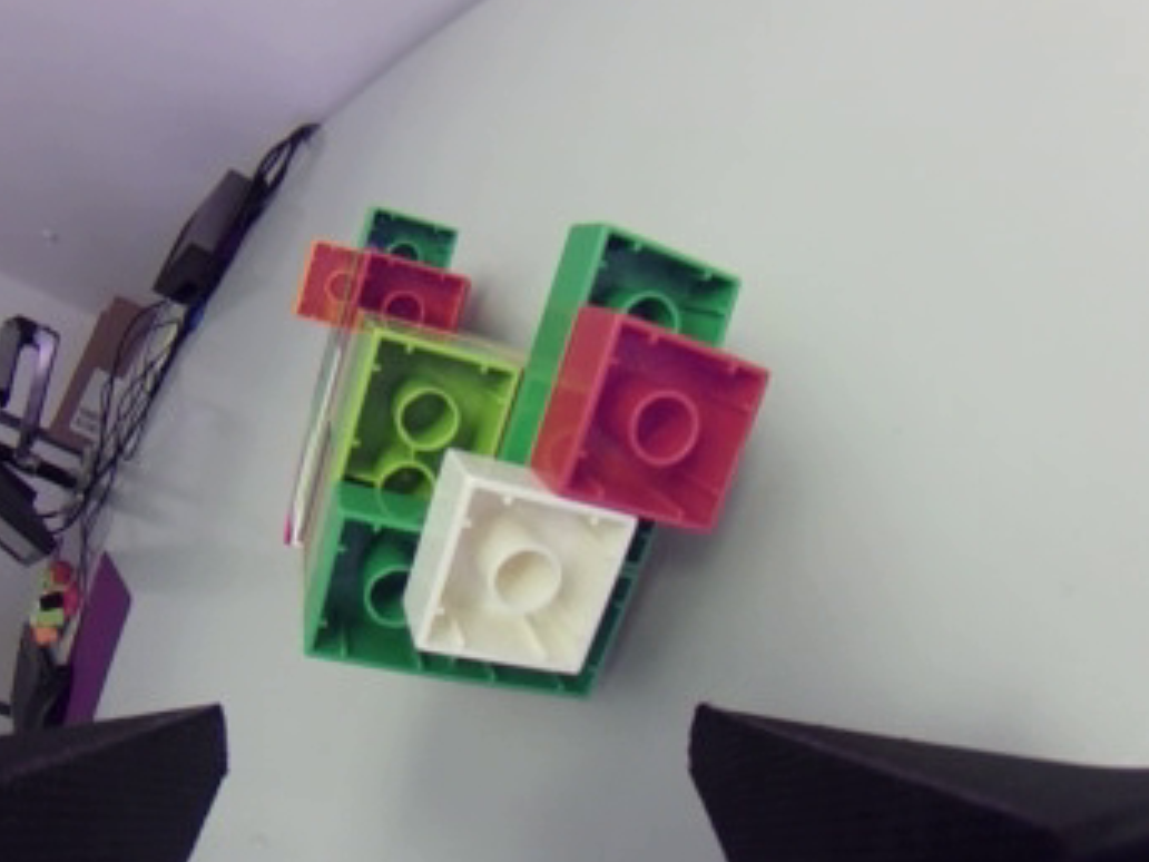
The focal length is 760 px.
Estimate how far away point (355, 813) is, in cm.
24.0
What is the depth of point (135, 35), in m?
0.69
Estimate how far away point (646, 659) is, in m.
0.17
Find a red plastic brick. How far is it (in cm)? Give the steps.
Pixel: (649, 415)
Endpoints: (618, 508), (676, 334)
Size in pixels = √((676 - 618)² + (508 - 334)²) = 183 px
Physical size ≈ 3.2 cm
Depth = focal length × physical size / size in pixels = 760 × 3.2 / 183 = 13.3 cm
